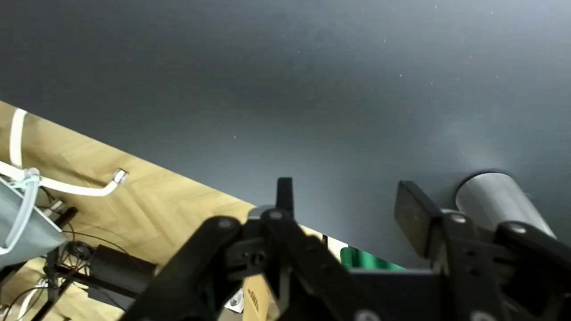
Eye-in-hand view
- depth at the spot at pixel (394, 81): 0.480 m.
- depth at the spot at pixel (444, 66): 0.460 m.
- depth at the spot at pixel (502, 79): 0.459 m.
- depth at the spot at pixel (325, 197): 0.607 m.
